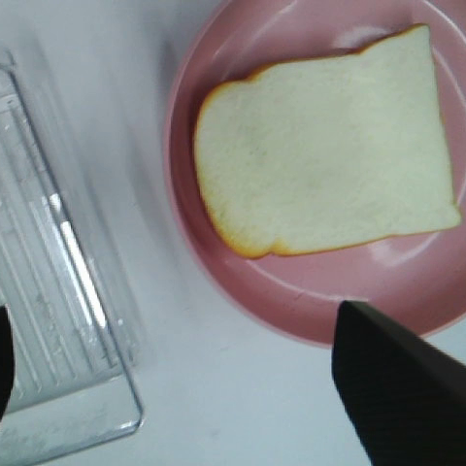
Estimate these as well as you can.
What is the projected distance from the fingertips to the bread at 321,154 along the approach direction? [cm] 13.8 cm ahead.
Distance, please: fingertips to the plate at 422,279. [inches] 8.4 in from the fingertips.
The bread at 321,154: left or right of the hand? right
